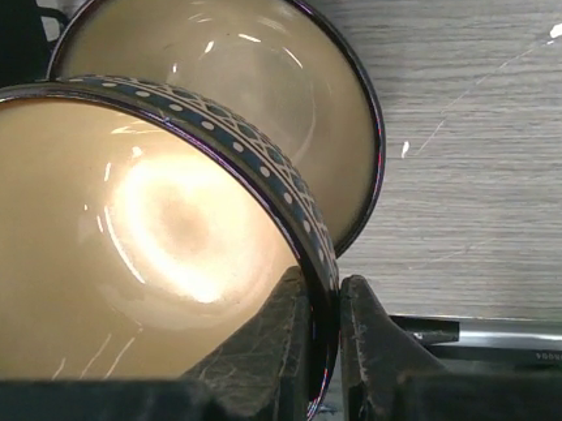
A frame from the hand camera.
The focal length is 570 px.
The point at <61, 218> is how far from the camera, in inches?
7 inches
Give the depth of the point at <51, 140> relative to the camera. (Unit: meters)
0.16 meters
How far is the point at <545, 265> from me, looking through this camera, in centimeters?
27 centimeters
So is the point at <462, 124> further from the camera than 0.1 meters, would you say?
yes
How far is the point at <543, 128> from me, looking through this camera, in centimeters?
24 centimeters
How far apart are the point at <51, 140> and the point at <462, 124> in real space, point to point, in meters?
0.17 meters
